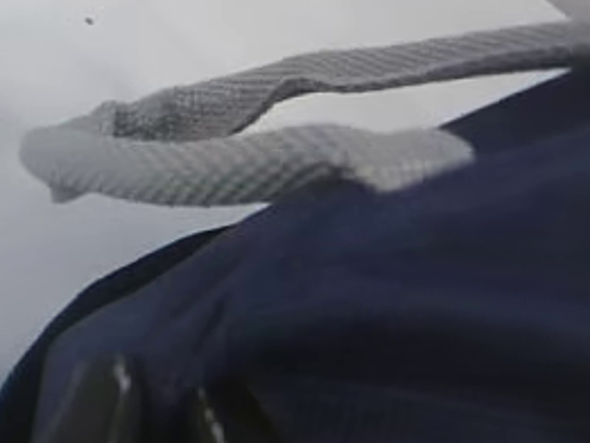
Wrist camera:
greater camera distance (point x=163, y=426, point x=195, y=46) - Point x=195, y=46
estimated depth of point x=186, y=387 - 10.8 cm
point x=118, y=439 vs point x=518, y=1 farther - Point x=518, y=1
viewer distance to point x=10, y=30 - 45.3 cm
